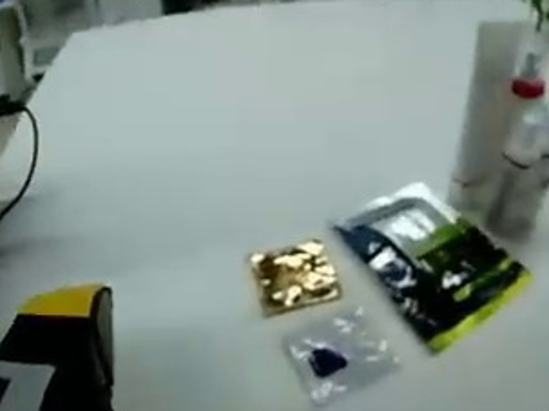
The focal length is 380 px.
Q1. please estimate depth for the gold foil packet at (296, 276)
[millimeters]
A1. 315 millimetres

Q2. How far does the camera sit from point (55, 149), in millimeters?
A2. 478 millimetres

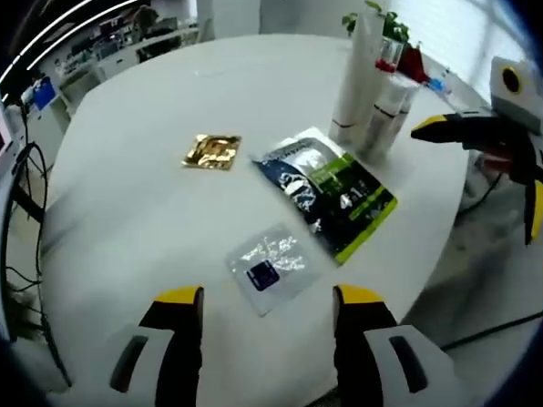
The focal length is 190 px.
Q3. please estimate depth for the round white table at (138, 192)
[millimeters]
A3. 201 millimetres

Q4. How far does the camera sit from the dark green-edged pouch at (329, 190), in millimeters?
A4. 208 millimetres

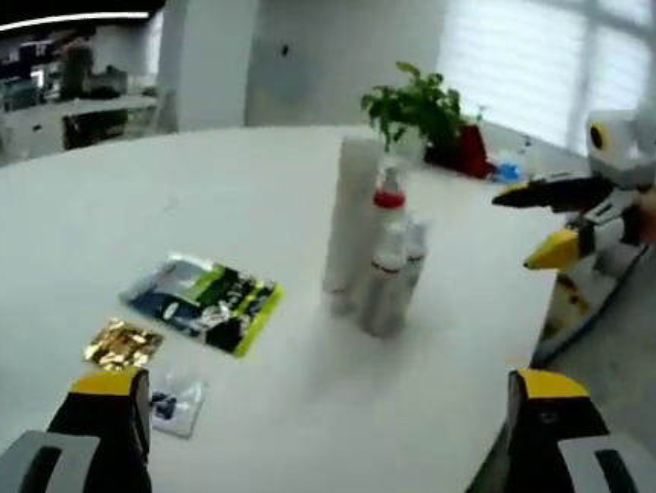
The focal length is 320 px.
Q5. please estimate depth for the tight cluster mid-table at (292, 475)
[millimeters]
A5. 186 millimetres

Q6. How far does the camera sit from point (224, 326), in millimeters?
A6. 306 millimetres

